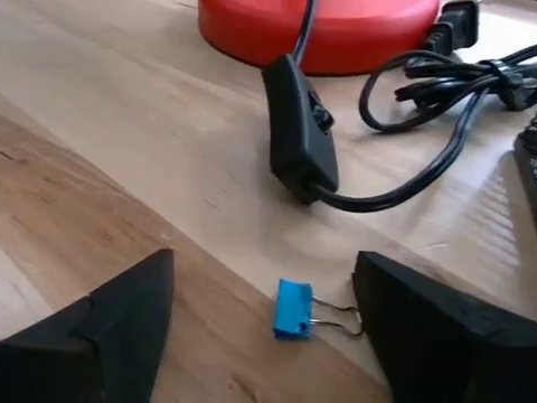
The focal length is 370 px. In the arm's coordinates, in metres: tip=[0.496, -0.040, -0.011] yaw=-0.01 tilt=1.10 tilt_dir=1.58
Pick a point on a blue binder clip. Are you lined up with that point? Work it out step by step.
Blue binder clip: at (294, 320)
Spot straight below the gripper: (268, 271)
Gap right in the picture ≈ 0.006 m
Gap up in the picture ≈ -0.018 m
Picture right, in the arm's axes = (cos(yaw), sin(yaw)) = (cos(-0.01), sin(-0.01)) = (1.000, -0.010)
Picture up, in the arm's axes = (-sin(yaw), cos(yaw)) = (0.010, 1.000)
Move = gap right × picture right + gap up × picture up = 0.006 × (1.000, -0.010) + (-0.018) × (0.010, 1.000) = (0.006, -0.018) m
New position = tip + move = (0.496, -0.040) + (0.006, -0.018) = (0.502, -0.058) m
Length of the move = √(0.006² + (-0.018)²) = 0.019 m
Lined up (within 0.02 m)? 0.019 < 0.02, so yes
